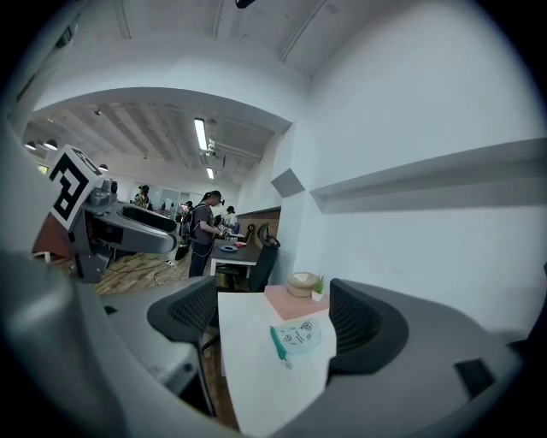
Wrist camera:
- which nearer the spot at (x=311, y=167) or the spot at (x=162, y=238): the spot at (x=162, y=238)
- the spot at (x=373, y=308) distance from viewpoint: 40 millimeters
- the spot at (x=244, y=286) distance from viewpoint: 2091 millimeters
- Distance (the spot at (x=346, y=156), the spot at (x=162, y=238)): 836 millimeters
- estimated 3D distance, the spot at (x=373, y=308) to the spot at (x=273, y=107): 1388 millimeters
- the spot at (x=346, y=156) depth estimate: 636 millimeters
- measured depth of the spot at (x=273, y=107): 968 millimeters
- line length the spot at (x=303, y=226) to the spot at (x=244, y=286): 1798 millimeters
